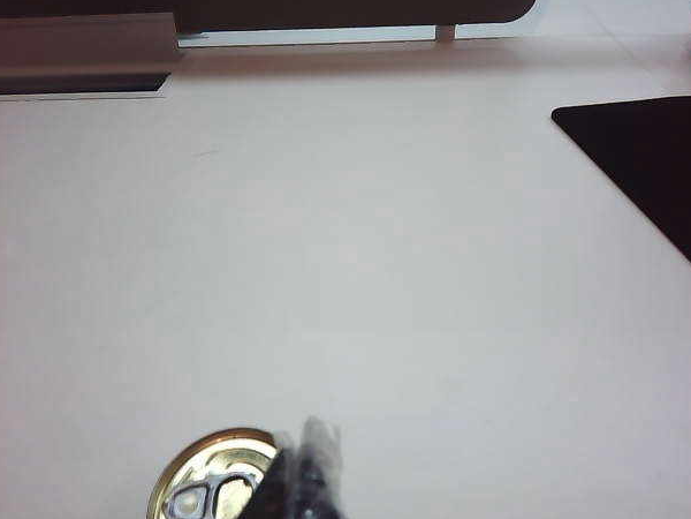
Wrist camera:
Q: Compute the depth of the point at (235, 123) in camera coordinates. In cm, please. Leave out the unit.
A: 49.9
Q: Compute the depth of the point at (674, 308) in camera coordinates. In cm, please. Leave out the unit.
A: 29.6
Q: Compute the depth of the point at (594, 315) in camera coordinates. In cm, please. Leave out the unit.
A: 29.4
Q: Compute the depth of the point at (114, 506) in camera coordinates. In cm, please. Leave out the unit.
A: 22.2
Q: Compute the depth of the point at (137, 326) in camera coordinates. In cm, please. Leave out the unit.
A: 30.1
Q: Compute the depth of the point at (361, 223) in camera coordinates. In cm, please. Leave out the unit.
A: 36.9
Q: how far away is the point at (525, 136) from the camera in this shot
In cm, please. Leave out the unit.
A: 45.7
